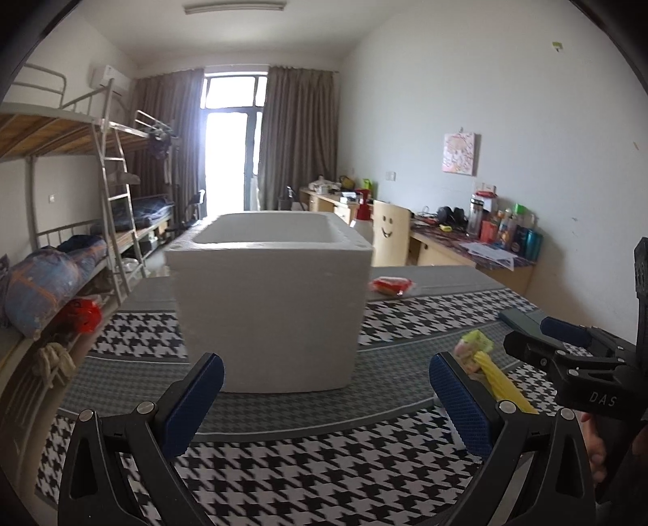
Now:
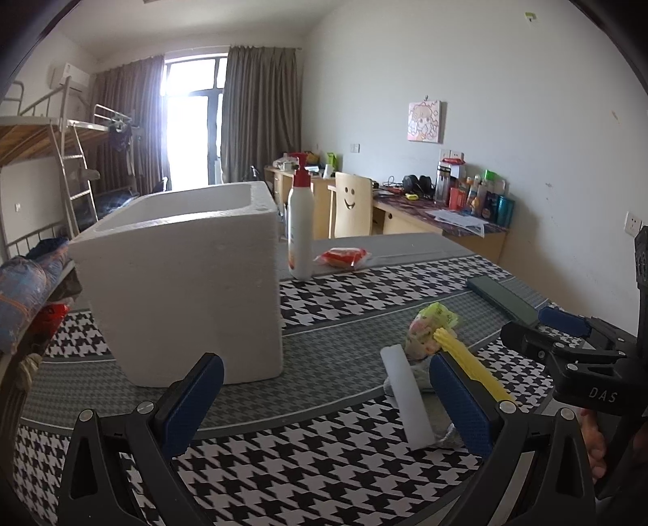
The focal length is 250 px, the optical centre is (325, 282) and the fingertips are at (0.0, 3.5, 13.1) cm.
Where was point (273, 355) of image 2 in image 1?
[346, 368]
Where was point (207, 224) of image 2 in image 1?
[319, 254]
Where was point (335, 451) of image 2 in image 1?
[373, 457]
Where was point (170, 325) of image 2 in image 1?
[262, 336]
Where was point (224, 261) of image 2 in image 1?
[327, 285]
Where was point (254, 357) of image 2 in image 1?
[330, 369]
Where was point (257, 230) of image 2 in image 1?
[359, 264]
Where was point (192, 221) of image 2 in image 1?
[306, 250]
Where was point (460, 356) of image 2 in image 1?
[493, 375]
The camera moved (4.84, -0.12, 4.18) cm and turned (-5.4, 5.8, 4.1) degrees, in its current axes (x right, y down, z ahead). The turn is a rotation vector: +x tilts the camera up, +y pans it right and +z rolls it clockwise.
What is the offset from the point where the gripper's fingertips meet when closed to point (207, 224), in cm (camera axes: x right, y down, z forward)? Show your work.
Same point in image 1: (319, 254)
Lens distortion: too large to triangulate
Depth ≈ 14.1 cm
Right of the camera ≈ -7.4 cm
Down from the camera ≈ -3.6 cm
From the fingertips = (right, down, depth) − fingertips = (-7.4, -3.6, 14.1) − (0.0, 3.5, 13.1) = (-7.4, -7.1, 1.0) cm
Between the fingers? no
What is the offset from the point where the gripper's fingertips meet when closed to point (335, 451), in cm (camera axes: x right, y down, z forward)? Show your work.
Same point in image 1: (373, 457)
Lens distortion: too large to triangulate
Depth ≈ 16.6 cm
Right of the camera ≈ 0.8 cm
Down from the camera ≈ 13.5 cm
From the fingertips = (right, down, depth) − fingertips = (0.8, 13.5, 16.6) − (0.0, 3.5, 13.1) = (0.8, 10.0, 3.5) cm
Between the fingers? no
